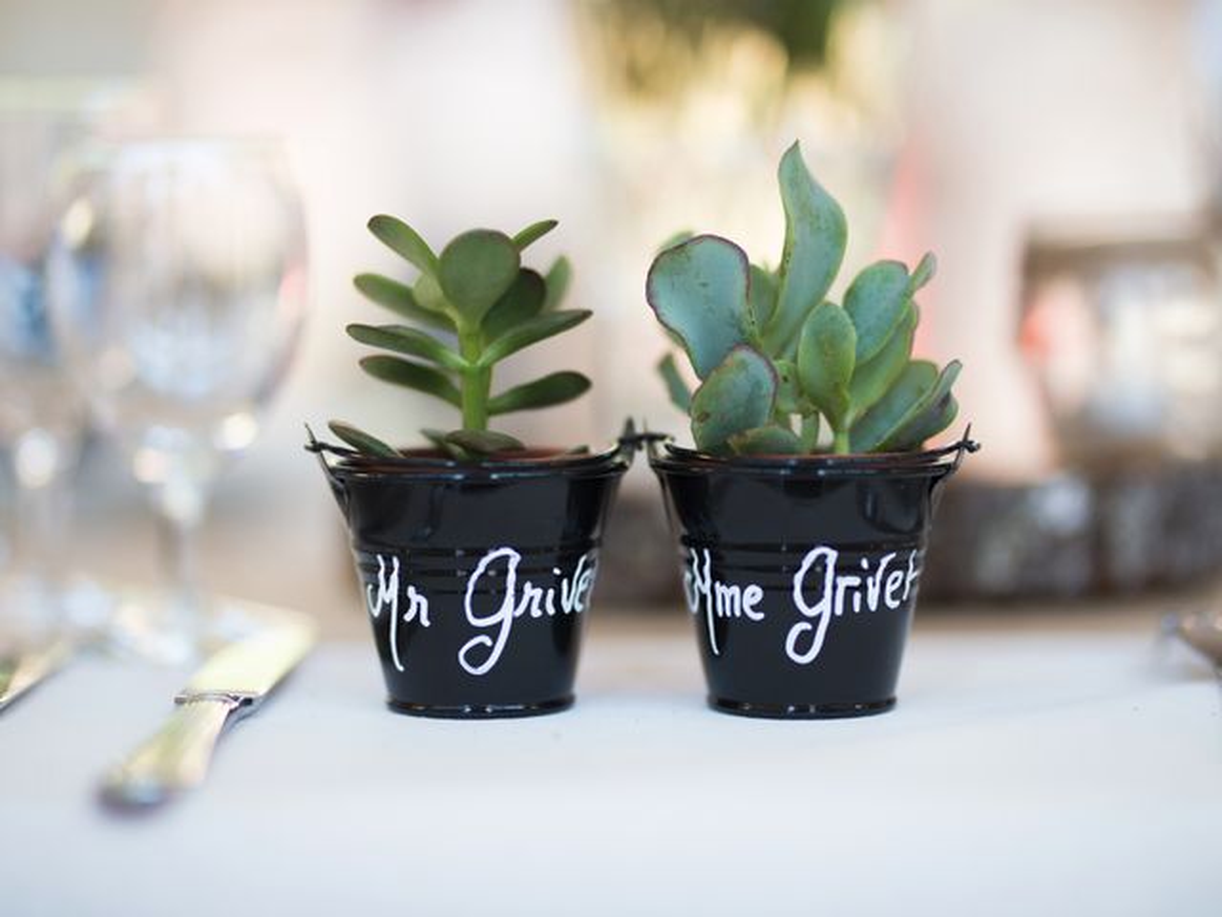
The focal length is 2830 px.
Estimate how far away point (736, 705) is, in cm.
64.2
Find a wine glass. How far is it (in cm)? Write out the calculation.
Pixel: (180, 333)
Opposite edges: (172, 661), (184, 142)
Apparent size = √((184 − 172)² + (661 − 142)²) = 519 px
Real size ≈ 15.7 cm
Depth = focal length × real size / apparent size = 2830 × 15.7 / 519 = 85.6 cm
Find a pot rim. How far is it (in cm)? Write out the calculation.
Pixel: (814, 463)
Opposite edges: (650, 463), (978, 447)
Apparent size = √((978 − 650)² + (463 − 447)²) = 328 px
Real size ≈ 7.3 cm
Depth = focal length × real size / apparent size = 2830 × 7.3 / 328 = 63.0 cm
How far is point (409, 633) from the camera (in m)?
0.642
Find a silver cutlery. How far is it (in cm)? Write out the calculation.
Pixel: (209, 713)
Opposite edges: (117, 805), (304, 618)
Apparent size = √((304 − 117)² + (805 − 618)²) = 264 px
Real size ≈ 5.9 cm
Depth = focal length × real size / apparent size = 2830 × 5.9 / 264 = 63.2 cm
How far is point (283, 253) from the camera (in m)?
0.826
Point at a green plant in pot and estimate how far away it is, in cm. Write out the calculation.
Pixel: (802, 459)
Opposite edges: (791, 149), (814, 711)
Apparent size = √((814 − 791)² + (711 − 149)²) = 562 px
Real size ≈ 12.5 cm
Depth = focal length × real size / apparent size = 2830 × 12.5 / 562 = 62.9 cm
